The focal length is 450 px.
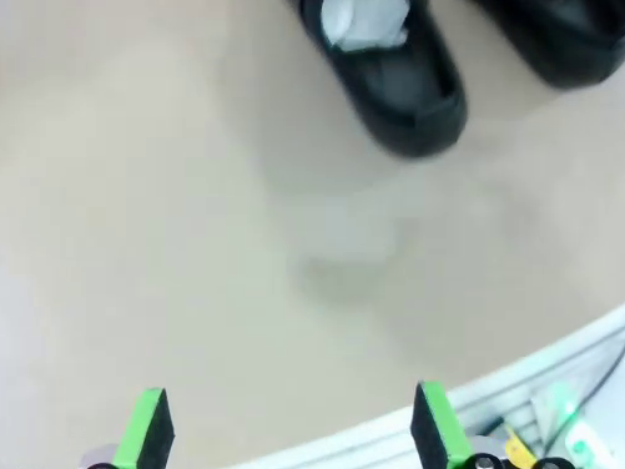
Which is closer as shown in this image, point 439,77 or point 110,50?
point 439,77

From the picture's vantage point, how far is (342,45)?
29.1 cm

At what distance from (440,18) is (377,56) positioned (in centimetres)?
7.7

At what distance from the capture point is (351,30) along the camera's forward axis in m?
0.282

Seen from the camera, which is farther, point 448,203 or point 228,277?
point 228,277

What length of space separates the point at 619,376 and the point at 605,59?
36.6 centimetres

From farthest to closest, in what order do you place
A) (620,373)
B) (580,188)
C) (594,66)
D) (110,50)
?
(620,373), (110,50), (580,188), (594,66)

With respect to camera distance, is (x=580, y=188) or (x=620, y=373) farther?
(x=620, y=373)

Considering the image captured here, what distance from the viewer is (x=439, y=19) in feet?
1.045

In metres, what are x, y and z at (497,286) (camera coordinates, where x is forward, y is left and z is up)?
(0.330, -0.144, -0.038)

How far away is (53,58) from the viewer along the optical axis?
358 millimetres

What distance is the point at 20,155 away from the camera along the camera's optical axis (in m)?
0.368

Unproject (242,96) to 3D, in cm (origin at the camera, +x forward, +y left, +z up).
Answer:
(34.1, 5.3, 10.8)

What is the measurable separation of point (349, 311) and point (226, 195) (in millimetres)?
132

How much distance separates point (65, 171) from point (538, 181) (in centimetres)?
39.8

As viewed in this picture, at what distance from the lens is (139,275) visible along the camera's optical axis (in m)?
0.362

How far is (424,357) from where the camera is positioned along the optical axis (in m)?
0.341

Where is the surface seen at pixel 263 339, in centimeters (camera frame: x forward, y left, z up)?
(35.5, 3.9, -8.4)

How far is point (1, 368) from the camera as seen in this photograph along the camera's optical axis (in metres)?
0.392

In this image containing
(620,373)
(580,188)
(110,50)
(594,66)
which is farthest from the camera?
(620,373)

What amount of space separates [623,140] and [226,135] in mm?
325

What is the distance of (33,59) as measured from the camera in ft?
1.182

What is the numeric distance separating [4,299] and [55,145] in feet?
0.556
